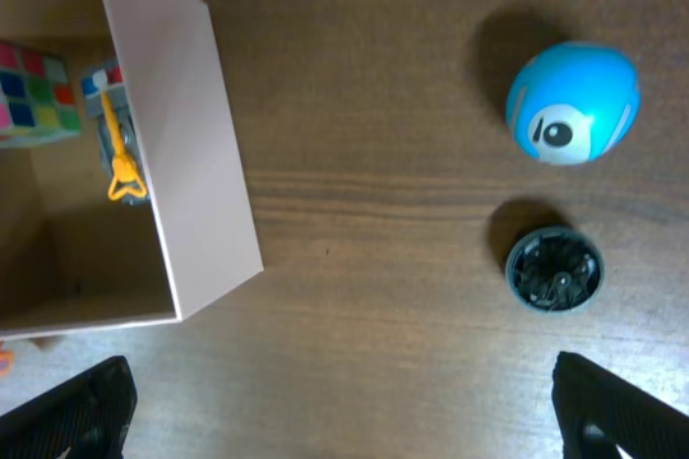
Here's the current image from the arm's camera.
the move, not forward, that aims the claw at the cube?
Left: 8.3 inches and up: 1.7 inches.
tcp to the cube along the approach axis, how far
7.9 inches.
